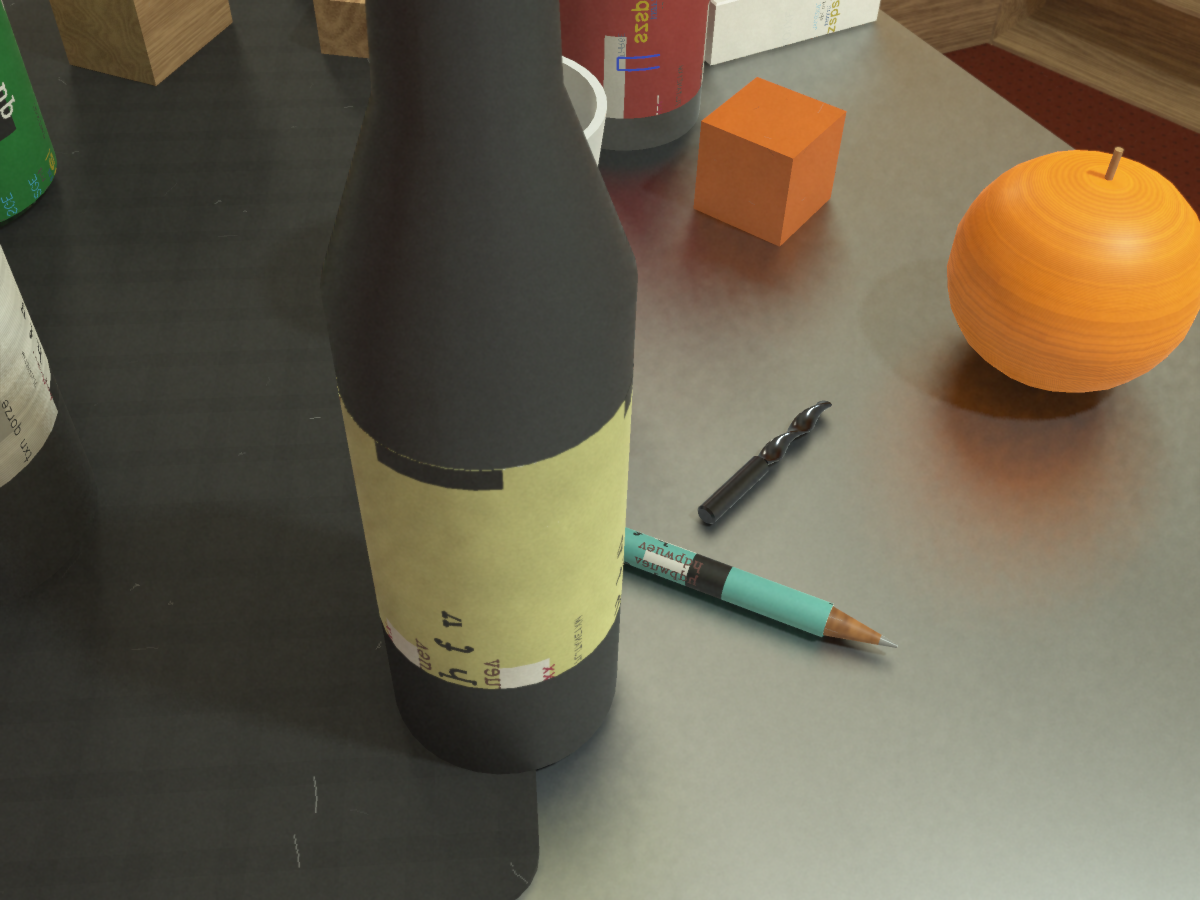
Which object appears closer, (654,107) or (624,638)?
(624,638)

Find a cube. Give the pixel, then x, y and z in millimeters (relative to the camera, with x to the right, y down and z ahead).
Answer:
[767, 160], at (60, -104, 453)

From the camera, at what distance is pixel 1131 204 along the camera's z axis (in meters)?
0.376

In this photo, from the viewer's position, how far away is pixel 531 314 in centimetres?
21.6

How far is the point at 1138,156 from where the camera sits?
179.1 centimetres

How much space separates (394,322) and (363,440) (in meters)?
0.036

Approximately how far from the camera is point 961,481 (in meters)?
0.395

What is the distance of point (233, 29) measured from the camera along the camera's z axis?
1.871ft

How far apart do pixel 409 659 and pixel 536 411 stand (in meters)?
0.094

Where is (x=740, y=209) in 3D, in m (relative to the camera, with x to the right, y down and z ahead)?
(0.053, -0.091, 0.475)

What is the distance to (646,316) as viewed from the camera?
1.461 ft

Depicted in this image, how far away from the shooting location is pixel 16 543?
0.343 meters

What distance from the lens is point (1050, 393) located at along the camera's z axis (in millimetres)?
423

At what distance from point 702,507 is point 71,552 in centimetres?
18.4

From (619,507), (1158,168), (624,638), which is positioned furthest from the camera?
(1158,168)

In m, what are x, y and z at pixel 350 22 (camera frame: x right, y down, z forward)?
(-0.108, -0.184, 0.544)

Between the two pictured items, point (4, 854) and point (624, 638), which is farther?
point (624, 638)

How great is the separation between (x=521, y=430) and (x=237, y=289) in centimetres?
25.1
